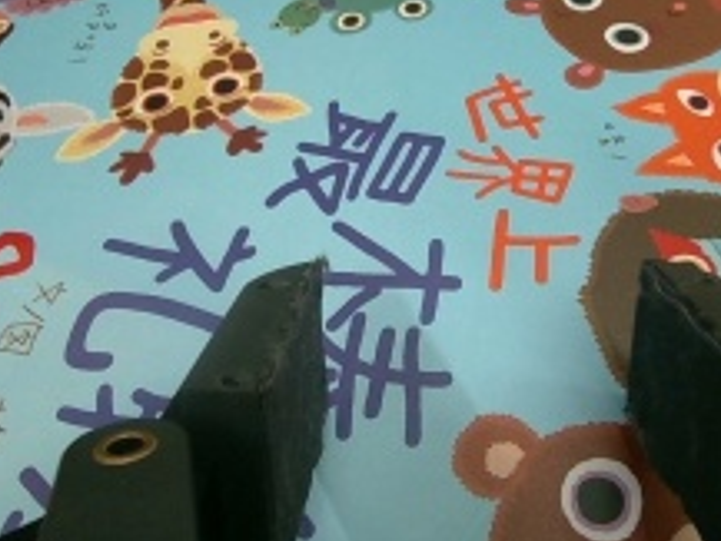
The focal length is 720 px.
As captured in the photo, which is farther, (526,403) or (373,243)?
(373,243)

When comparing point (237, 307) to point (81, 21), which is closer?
point (237, 307)

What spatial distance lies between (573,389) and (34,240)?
101mm

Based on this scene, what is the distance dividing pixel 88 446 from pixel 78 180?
92 mm

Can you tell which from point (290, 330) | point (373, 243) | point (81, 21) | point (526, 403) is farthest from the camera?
point (81, 21)

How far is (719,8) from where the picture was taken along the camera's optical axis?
0.495ft

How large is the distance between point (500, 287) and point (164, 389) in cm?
5.7

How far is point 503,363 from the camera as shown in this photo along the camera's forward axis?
112 mm

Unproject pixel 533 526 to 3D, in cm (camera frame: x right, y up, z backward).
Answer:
(2.4, -3.5, -9.8)

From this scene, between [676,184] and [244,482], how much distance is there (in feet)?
0.31

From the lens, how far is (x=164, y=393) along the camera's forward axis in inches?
4.62

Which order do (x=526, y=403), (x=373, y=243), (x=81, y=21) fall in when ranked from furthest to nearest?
(x=81, y=21) → (x=373, y=243) → (x=526, y=403)

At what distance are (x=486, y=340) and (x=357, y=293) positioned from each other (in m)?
0.02

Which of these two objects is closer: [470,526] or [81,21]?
[470,526]

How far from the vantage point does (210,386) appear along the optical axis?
69 millimetres

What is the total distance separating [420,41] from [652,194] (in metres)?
0.06

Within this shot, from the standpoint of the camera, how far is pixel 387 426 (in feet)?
0.36

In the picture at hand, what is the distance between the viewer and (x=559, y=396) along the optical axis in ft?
0.35

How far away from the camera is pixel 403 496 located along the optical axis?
103 millimetres

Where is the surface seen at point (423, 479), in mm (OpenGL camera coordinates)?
(9, -30, -104)

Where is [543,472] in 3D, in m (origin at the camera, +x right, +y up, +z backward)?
(0.026, -0.029, -0.102)

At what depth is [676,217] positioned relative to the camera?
122mm

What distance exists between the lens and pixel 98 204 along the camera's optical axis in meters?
0.14
